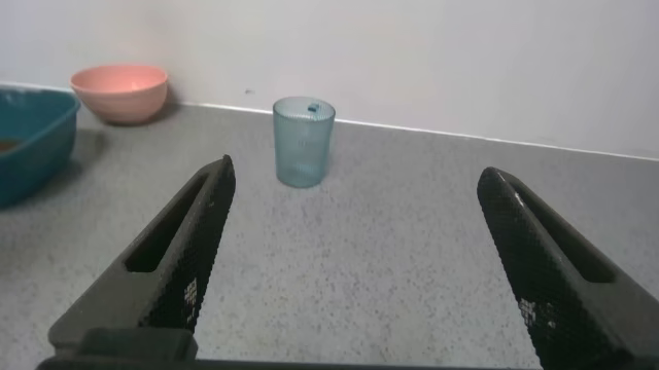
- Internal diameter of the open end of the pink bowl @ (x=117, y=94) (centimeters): 13.2 cm
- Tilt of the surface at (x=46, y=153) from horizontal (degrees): 70°
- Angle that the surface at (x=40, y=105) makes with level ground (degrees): 77°
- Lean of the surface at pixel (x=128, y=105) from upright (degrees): 19°
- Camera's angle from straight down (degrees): 55°
